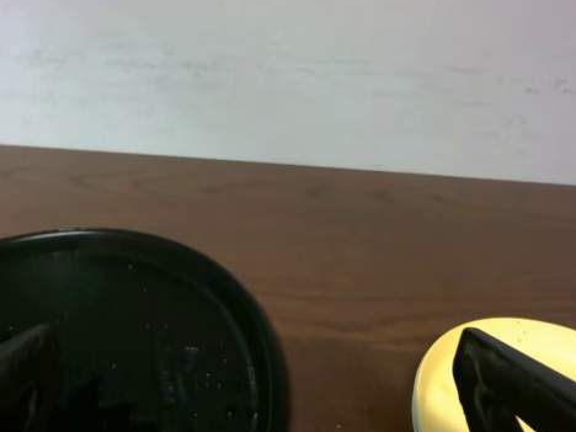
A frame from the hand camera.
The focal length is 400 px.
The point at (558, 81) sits 0.481 m from the camera.
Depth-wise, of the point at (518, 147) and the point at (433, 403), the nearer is the point at (433, 403).
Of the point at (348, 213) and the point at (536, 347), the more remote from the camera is the point at (348, 213).
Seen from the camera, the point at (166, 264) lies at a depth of 0.341 m.
